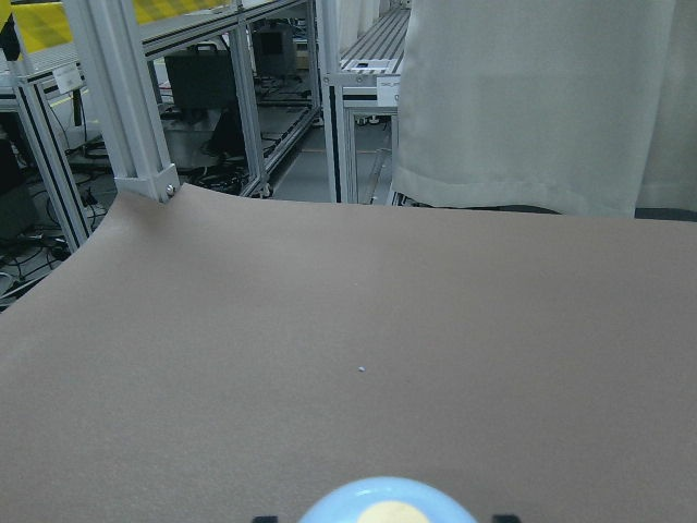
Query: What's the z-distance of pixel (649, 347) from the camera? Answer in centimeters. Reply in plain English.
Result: That's 23.7 cm.
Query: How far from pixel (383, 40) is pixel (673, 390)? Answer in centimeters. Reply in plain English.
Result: roughly 113.2 cm
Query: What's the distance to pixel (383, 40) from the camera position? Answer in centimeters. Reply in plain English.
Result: Depth: 118.6 cm.
